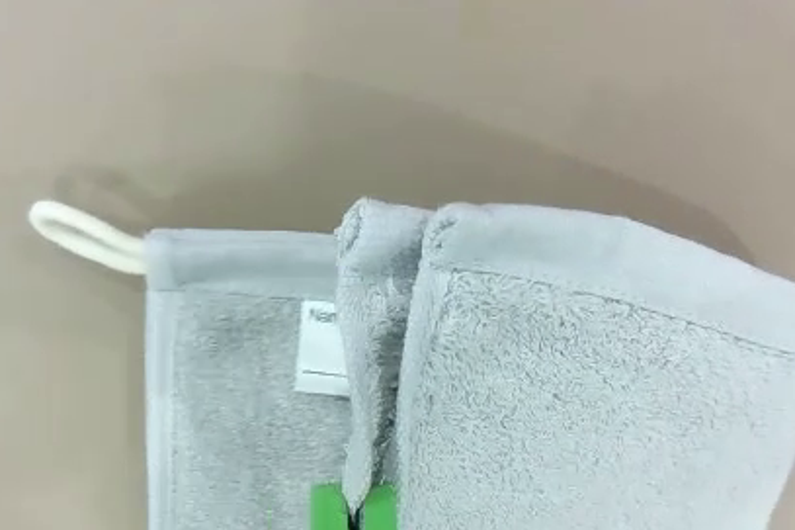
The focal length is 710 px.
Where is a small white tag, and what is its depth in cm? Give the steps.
Pixel: (319, 360)
Edge pixels: (322, 302), (322, 394)
Apparent size = 394 − 302 = 92 px
Real size ≈ 2.5 cm
Distance = focal length × real size ÷ apparent size = 710 × 2.5 ÷ 92 = 19.3 cm
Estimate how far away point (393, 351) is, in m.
0.173
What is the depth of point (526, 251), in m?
0.165
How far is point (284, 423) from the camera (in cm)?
19.2
